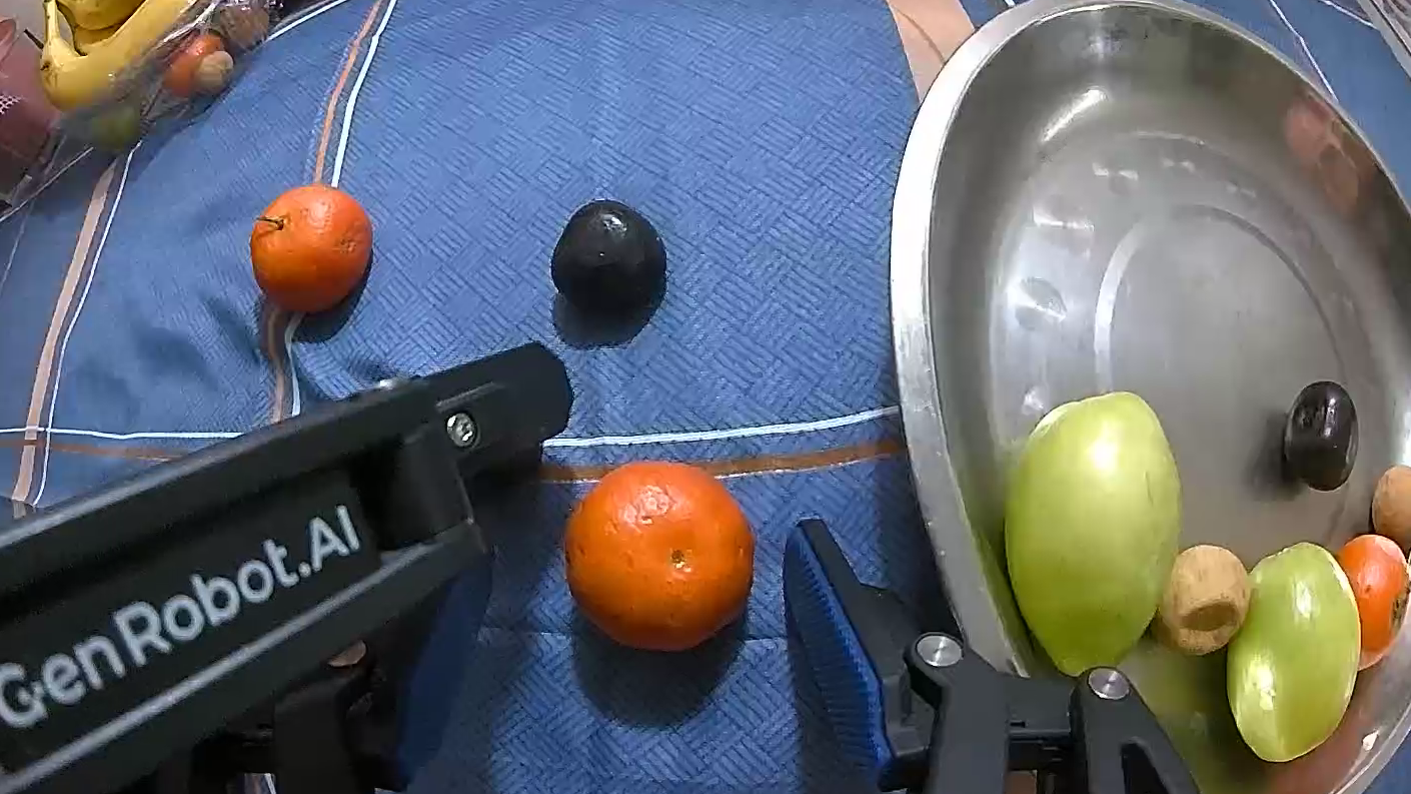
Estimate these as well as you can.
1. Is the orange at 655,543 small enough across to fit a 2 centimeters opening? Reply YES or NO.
NO
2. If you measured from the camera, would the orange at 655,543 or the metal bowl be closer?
the orange
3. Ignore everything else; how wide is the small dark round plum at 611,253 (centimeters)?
2.7 centimeters
